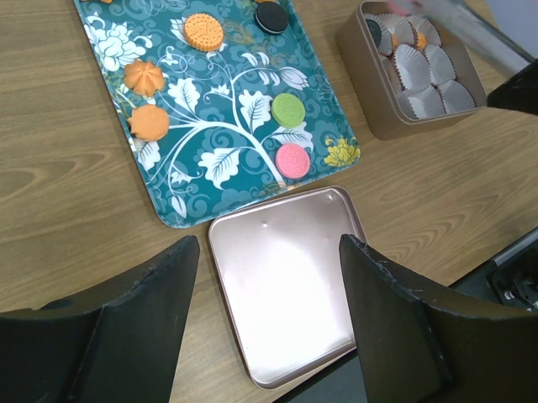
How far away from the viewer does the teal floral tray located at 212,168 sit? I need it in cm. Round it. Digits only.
36
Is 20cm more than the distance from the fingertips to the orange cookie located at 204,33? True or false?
false
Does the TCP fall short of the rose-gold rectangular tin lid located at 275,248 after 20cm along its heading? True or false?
false
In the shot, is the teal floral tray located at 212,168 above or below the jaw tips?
above
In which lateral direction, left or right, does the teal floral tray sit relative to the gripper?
left
